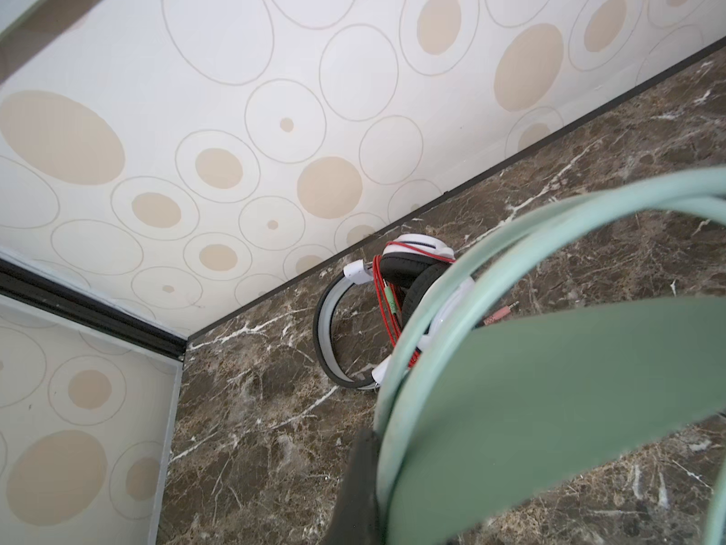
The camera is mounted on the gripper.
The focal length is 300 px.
Q1. Estimate the camera's range to the surface at (x=360, y=334).
[A] 17.5 inches
[B] 27.0 inches
[C] 7.4 inches
[D] 11.4 inches
A1. [A]

Q2. depth check: the surface at (x=120, y=193) beyond the surface at (x=404, y=45)?
[A] Yes
[B] No
A2. [A]

Q3. Depth estimate for the surface at (x=628, y=138), please.
[A] 32.1 inches
[B] 15.8 inches
A3. [B]

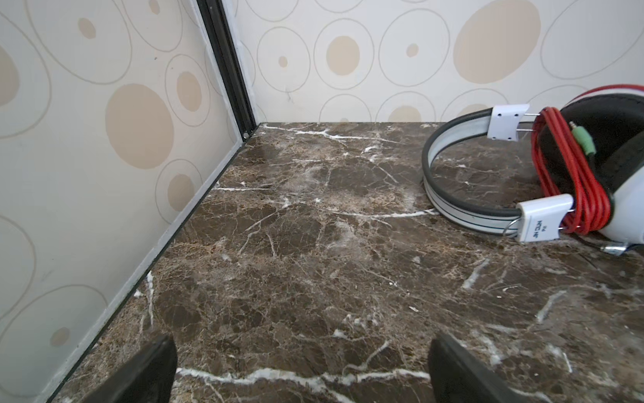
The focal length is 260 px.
Q4. Estimate the camera's range to the surface at (x=185, y=275).
[A] 5.8 inches
[B] 11.0 inches
A4. [B]

Q5. depth check: the surface at (x=464, y=400) beyond the surface at (x=490, y=205)?
[A] No
[B] Yes
A5. [A]

Q6. Depth estimate for the surface at (x=531, y=191), please.
[A] 19.8 inches
[B] 48.4 inches
[C] 12.7 inches
[D] 31.0 inches
A6. [C]

